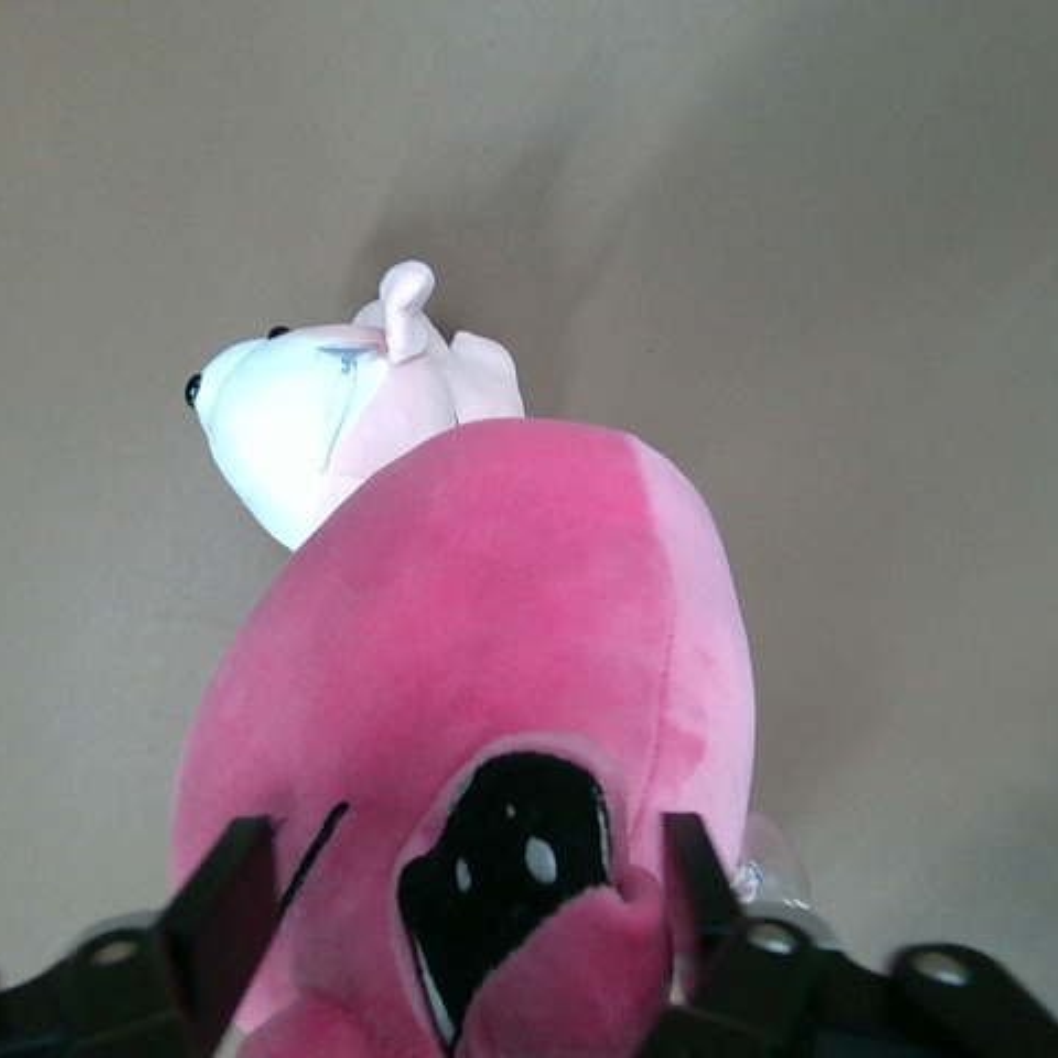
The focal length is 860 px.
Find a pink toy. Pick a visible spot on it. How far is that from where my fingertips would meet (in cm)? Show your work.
Where the fingertips would meet: pixel (467, 843), depth ≈ 16.4 cm
Pink toy: pixel (497, 662), depth ≈ 15.7 cm
Ahead = object depth − fingertip depth = 15.7 − 16.4 = -0.7 cm
Right of the fingertips ≈ 0.6 cm
Down from the fingertips ≈ -3.6 cm
Total distance = √(ahead² + right² + down²) = √((-0.7)² + 0.6² + (-3.6)²) = 3.7 cm
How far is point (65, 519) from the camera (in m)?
0.529
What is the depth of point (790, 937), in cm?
10.9
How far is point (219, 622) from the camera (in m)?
0.554
